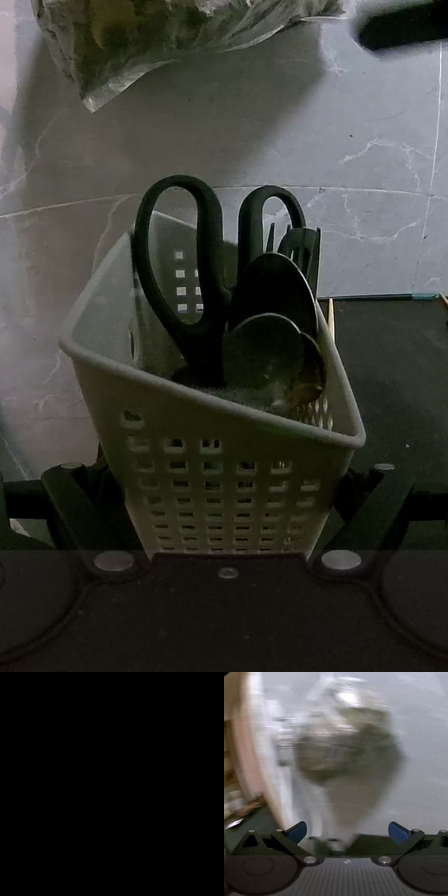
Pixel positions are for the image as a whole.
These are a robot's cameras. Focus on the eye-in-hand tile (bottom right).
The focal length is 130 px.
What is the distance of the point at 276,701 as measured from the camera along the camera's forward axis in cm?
46.7

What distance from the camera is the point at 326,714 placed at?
224mm

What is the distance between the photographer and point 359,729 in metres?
0.21

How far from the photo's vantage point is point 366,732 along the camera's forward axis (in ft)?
0.71

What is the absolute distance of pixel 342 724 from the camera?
0.703 ft

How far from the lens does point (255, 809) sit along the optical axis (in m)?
0.78

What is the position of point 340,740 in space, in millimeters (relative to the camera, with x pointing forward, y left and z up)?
(227, -7, 80)

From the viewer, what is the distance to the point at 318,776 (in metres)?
0.29

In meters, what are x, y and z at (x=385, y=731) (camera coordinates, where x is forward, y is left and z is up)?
(0.228, -0.097, 0.106)

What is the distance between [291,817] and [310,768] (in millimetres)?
367

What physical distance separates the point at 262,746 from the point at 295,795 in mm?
273

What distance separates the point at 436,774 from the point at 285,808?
1.881 ft

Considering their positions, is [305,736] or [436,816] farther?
[436,816]

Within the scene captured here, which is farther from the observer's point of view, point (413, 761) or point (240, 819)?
point (240, 819)

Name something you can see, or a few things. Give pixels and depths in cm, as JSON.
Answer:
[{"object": "bag", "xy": [346, 754], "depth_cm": 24.3}]

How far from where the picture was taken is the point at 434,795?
0.27 metres

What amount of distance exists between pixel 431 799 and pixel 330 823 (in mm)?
427

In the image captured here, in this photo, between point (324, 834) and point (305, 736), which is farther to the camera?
point (324, 834)
